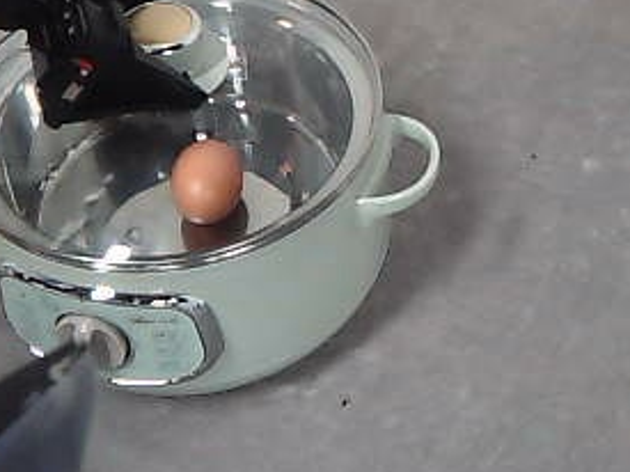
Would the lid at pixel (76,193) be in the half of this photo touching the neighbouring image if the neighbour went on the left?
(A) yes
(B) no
(A) yes
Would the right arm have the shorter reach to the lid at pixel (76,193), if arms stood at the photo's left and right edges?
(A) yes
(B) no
(B) no
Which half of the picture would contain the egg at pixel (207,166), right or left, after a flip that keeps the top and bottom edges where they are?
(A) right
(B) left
(A) right
